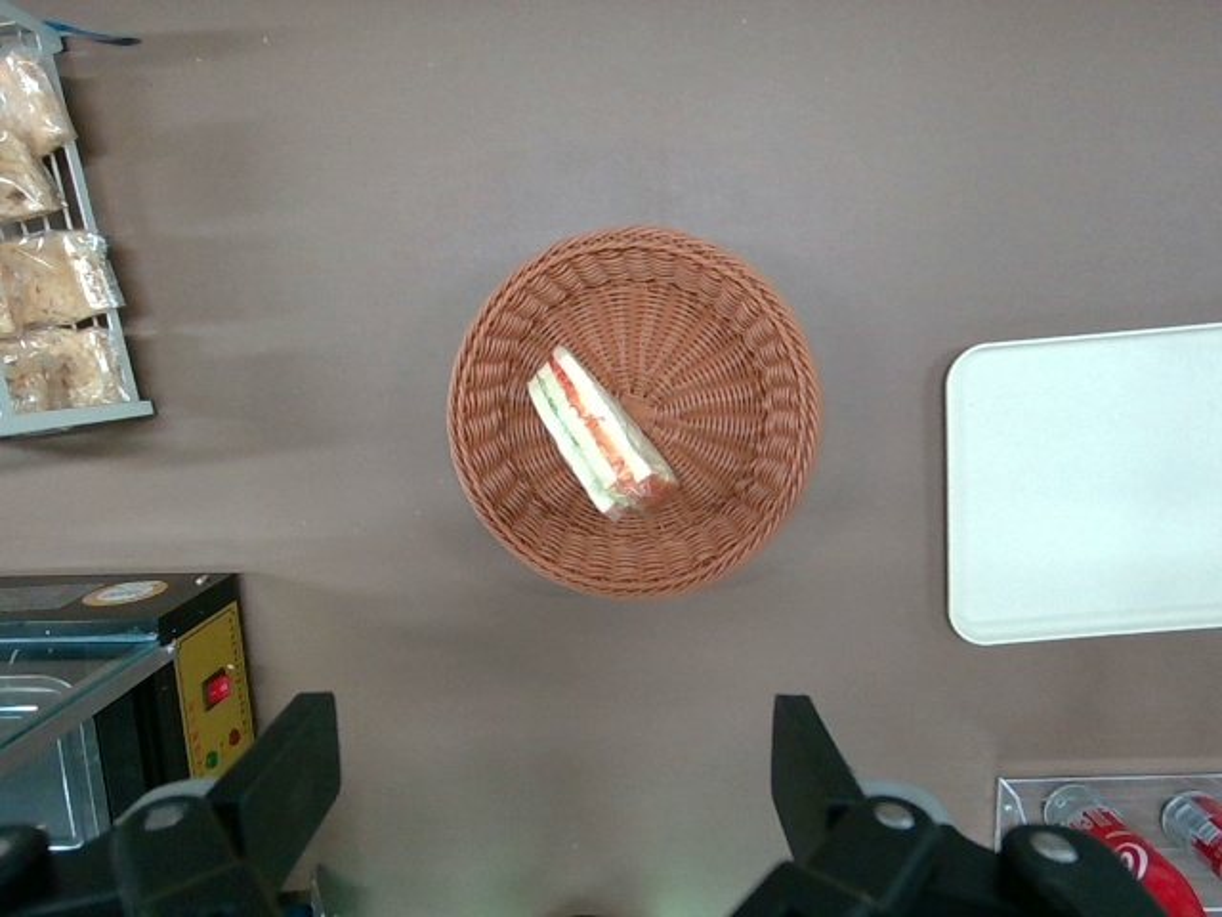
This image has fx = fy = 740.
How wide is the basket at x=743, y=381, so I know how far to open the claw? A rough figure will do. Around 29 centimetres across.
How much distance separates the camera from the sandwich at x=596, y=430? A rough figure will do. Approximately 54 centimetres.
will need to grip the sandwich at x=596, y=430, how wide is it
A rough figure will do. It measures about 6 centimetres.
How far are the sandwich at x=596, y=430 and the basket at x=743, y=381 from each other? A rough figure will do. approx 15 centimetres
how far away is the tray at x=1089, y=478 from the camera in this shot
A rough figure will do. Around 63 centimetres.
